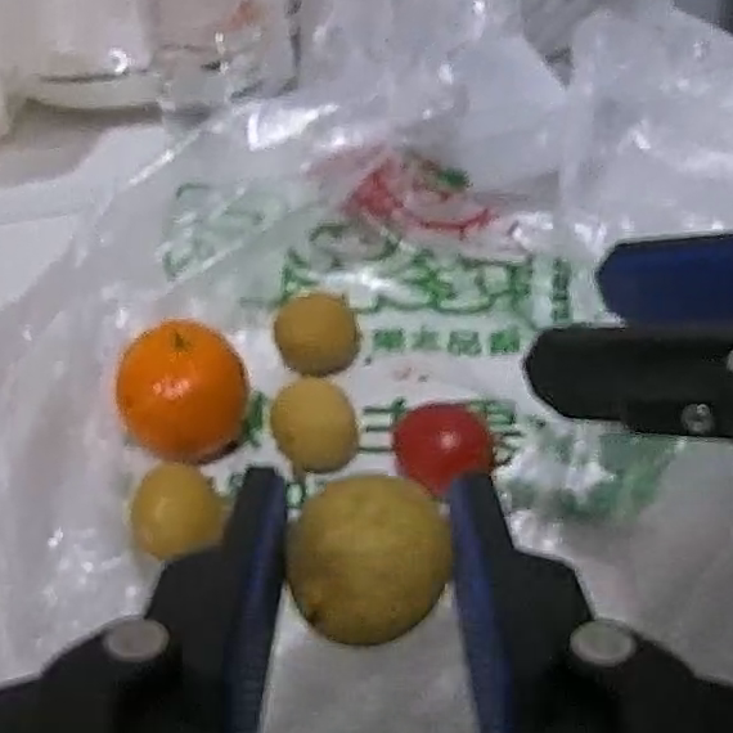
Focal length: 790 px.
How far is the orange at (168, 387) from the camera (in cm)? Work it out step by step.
True span ≈ 3.8 cm
Endpoints: (116, 375), (246, 405)
Span in the image = √((246 − 116)² + (405 − 375)²) = 133 px
Depth = focal length × true span / span in the image = 790 × 3.8 / 133 = 22.6 cm
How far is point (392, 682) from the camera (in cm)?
17.3
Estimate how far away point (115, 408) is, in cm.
23.4
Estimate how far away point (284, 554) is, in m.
0.112
